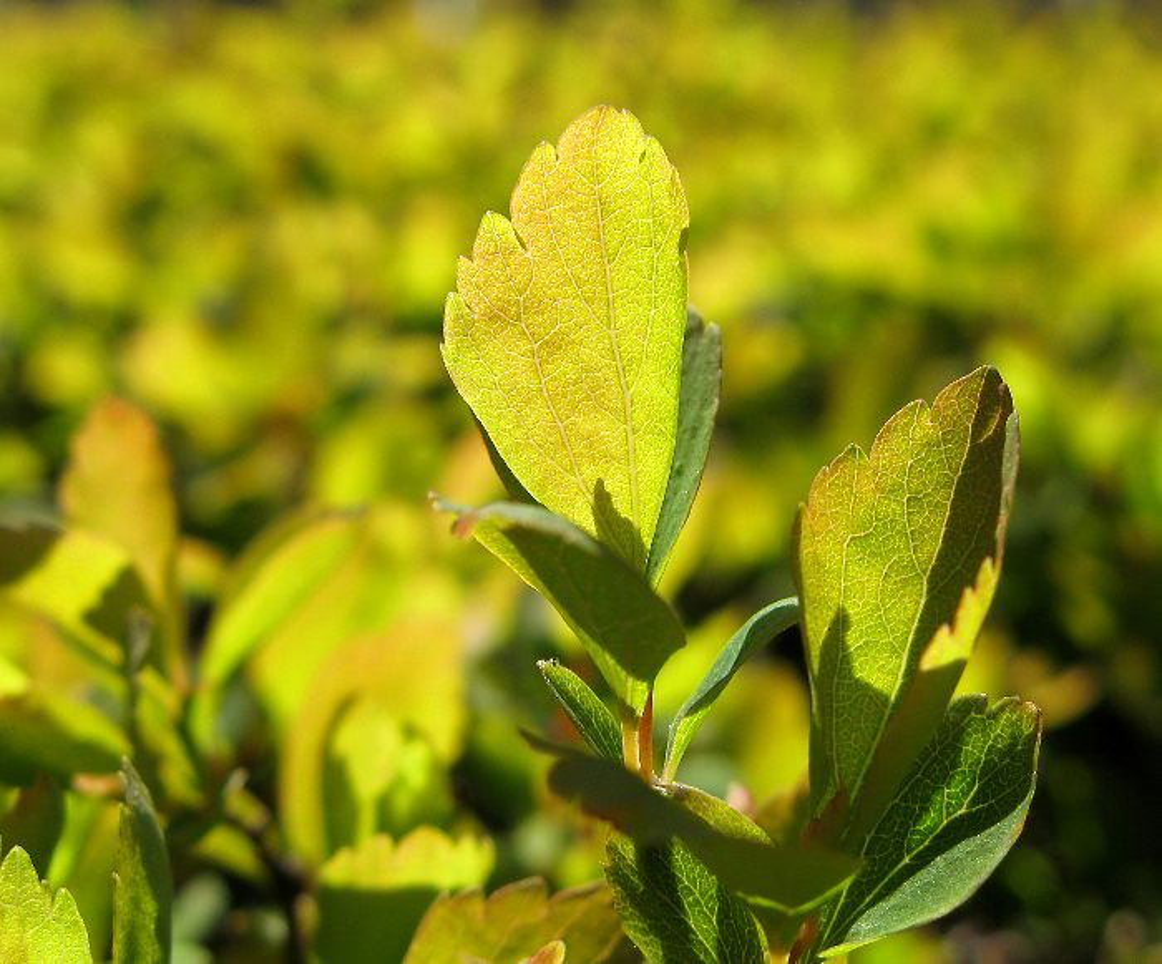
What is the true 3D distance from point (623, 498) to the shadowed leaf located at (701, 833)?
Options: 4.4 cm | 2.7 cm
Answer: 2.7 cm
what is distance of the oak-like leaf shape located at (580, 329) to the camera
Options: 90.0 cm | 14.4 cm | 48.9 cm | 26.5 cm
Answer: 14.4 cm
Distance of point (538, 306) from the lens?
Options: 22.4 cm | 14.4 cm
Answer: 14.4 cm
